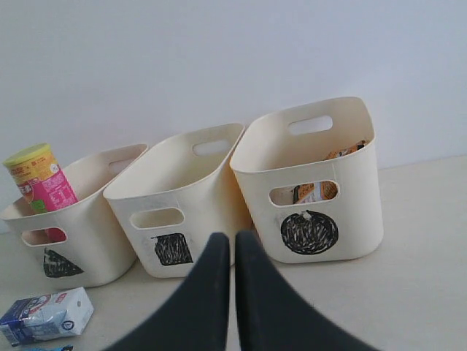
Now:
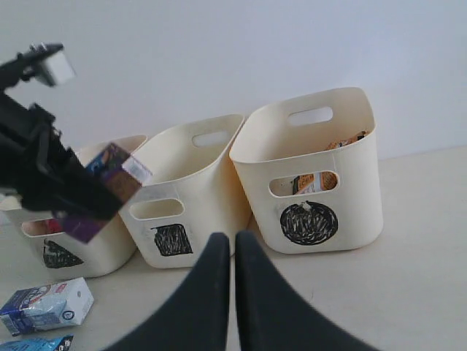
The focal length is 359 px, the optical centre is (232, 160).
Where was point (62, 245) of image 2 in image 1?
[62, 254]
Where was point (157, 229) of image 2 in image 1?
[157, 238]
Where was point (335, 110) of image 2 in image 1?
[334, 119]
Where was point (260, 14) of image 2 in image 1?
[260, 25]
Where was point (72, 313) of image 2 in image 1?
[72, 323]
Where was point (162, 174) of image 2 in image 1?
[162, 183]
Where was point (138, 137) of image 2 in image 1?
[139, 146]
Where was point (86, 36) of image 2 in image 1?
[88, 46]
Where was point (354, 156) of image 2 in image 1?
[354, 165]
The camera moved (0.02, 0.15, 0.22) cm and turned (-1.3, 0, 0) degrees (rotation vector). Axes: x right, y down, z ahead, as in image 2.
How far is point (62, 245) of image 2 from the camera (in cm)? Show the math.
Match in image 1: (62, 254)
Lens distortion: small
Without the rotation = (62, 254) rotated by (1.3, 0, 0) degrees = (63, 245)
Disparity in x = 63 - 62 = 1 px, too small to triangulate
Estimated depth ≈ 53.4 cm
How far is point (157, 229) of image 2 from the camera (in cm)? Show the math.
Match in image 1: (157, 238)
Lens distortion: small
Without the rotation = (157, 238) rotated by (1.3, 0, 0) degrees = (157, 230)
Disparity in y = 230 - 229 = 1 px, too small to triangulate
Estimated depth ≈ 48.1 cm
